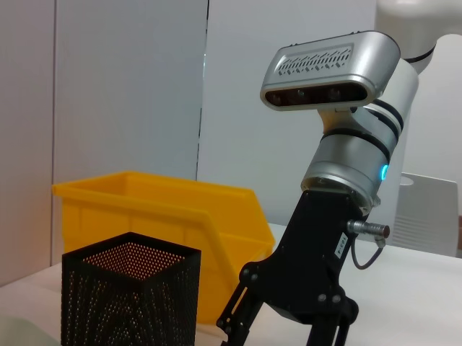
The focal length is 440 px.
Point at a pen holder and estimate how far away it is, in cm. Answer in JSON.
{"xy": [131, 284], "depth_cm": 28.1}
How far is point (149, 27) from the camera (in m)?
0.696
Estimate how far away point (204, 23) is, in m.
0.869
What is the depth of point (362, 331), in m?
0.465
